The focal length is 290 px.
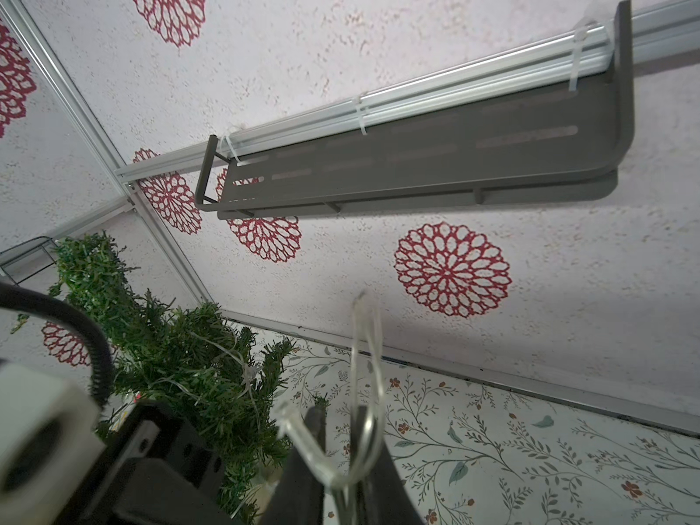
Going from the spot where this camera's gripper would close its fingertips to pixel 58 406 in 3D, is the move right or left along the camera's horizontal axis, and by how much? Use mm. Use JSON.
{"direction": "left", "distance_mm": 78}

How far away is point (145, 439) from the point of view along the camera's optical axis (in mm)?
147

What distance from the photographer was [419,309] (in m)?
0.532

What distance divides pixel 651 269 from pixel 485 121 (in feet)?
0.804

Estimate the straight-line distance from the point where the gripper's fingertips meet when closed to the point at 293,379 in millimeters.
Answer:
545

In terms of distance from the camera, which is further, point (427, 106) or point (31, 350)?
point (31, 350)

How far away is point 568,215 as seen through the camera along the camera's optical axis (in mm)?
337

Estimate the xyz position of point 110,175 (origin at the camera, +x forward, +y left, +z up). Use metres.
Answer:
(0.692, 0.588, 0.200)

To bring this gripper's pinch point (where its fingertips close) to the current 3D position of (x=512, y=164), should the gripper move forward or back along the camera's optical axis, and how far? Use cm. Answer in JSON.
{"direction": "forward", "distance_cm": 15.3}

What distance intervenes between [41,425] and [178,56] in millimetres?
537

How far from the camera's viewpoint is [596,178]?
221mm

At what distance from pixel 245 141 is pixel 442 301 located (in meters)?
0.397

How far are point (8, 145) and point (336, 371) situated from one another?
77.3cm

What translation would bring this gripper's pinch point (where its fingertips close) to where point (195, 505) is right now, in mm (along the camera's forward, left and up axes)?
(30, 64, -49)

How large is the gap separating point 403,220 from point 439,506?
35.1cm

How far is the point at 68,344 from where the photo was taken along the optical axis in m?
0.650

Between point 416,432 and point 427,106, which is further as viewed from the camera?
point 416,432

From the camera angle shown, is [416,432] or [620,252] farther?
[416,432]

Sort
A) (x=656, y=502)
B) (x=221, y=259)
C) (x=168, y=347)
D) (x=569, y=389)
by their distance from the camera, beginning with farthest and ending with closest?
(x=221, y=259) > (x=569, y=389) > (x=656, y=502) > (x=168, y=347)

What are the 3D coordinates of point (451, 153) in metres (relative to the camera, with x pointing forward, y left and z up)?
(0.282, -0.096, 0.097)

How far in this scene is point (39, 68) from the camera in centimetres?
57.8

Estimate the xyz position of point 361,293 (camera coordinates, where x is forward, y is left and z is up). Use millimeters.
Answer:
(545, -20, -52)

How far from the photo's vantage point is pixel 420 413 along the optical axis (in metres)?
0.473

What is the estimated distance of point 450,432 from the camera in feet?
1.442

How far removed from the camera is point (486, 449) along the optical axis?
0.411m

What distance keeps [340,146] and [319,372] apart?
417 millimetres

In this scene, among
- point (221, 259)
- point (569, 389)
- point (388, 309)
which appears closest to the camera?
point (569, 389)
